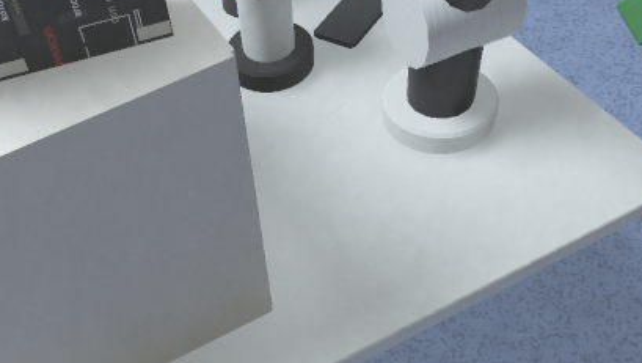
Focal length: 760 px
Question: Estimate the distance from the camera to the phone near (352, 16). I need it in inches. Tell me briefly.
Answer: Estimated at 45.4 in.

Question: 50 in — is the spot at pixel (101, 154) closer than that to the camera? Reply YES or NO.
Answer: YES

Question: How far is it from the spot at pixel (101, 154) over to the phone near (352, 16)? I need it in inches. Answer in a sentence.
Answer: They're about 26.4 in apart.

